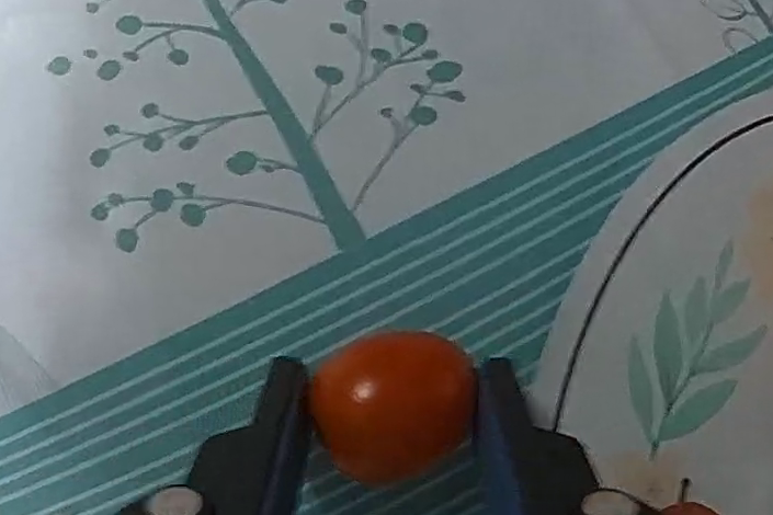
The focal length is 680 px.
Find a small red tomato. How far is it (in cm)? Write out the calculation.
Pixel: (393, 399)
Endpoints: (322, 440), (470, 366)
Apparent size = sqrt((470 - 322)**2 + (440 - 366)**2) = 165 px
Actual size ~ 2.8 cm
Distance from the camera = focal length * actual size / apparent size = 680 * 2.8 / 165 = 11.5 cm
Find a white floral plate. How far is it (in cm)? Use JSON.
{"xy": [697, 310], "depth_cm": 13.6}
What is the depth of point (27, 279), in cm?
12.6
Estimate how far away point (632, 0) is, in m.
0.152
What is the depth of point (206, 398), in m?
0.124
